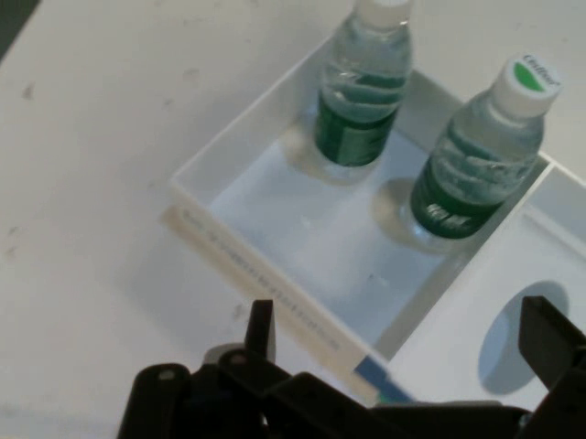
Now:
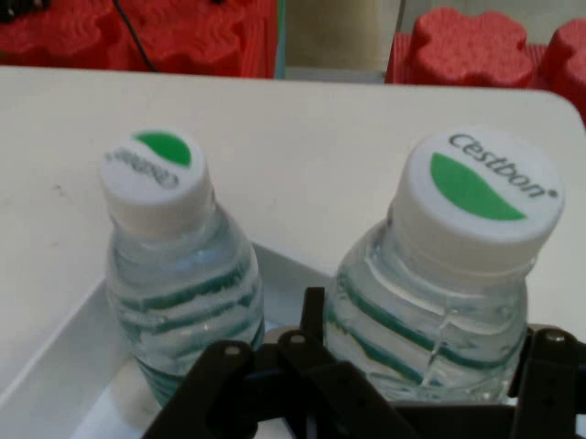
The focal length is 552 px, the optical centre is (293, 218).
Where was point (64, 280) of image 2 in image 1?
[253, 66]
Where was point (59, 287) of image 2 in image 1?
[249, 70]
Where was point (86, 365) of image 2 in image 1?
[276, 116]
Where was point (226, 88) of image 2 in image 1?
out of view
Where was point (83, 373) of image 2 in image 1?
[273, 121]
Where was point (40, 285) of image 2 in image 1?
[237, 67]
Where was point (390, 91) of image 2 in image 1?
out of view
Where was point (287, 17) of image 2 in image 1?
out of view
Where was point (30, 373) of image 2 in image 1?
[258, 106]
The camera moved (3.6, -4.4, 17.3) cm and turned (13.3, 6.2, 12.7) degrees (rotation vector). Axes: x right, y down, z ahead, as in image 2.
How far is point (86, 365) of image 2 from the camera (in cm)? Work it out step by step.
Same point in image 1: (276, 116)
Lens distortion: small
Corrected for the turn = (276, 116) rotated by (-13.3, -6.2, -12.7) degrees = (209, 257)
Shift in x = 209 − 86 = 123 px
Pixels from centre = 209 − 293 = -84 px
Depth = (focal length × move right − pixels from centre × move ahead) / shift = (552 × 3.6 − (-84) × 17.3) / 123 = (1987.2 − (-1453.2)) / 123 = 3440.4 / 123 = 28.0 cm
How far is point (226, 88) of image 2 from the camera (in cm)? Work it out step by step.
Same point in image 1: out of view, so can't triangulate
Estimated depth ≈ 48.3 cm
